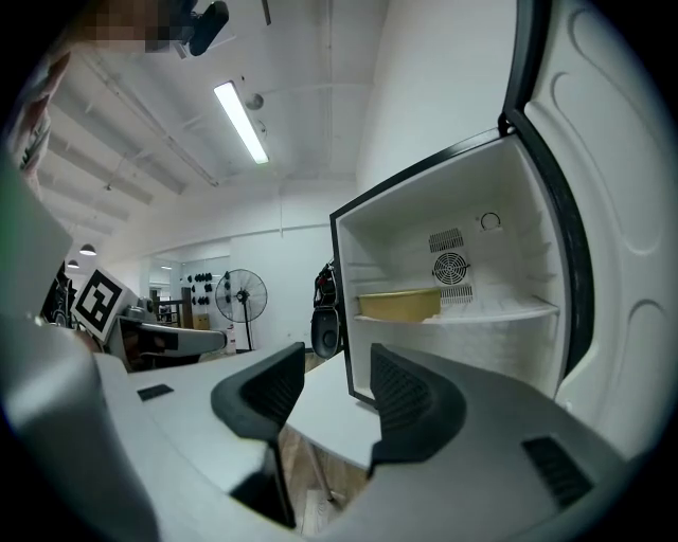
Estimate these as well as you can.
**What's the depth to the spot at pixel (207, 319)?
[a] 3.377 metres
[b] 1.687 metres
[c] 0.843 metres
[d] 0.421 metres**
[a]

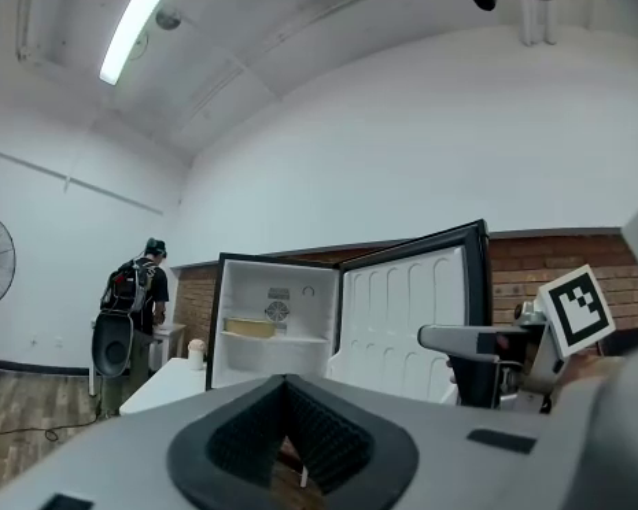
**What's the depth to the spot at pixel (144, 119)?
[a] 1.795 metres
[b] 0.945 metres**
[a]

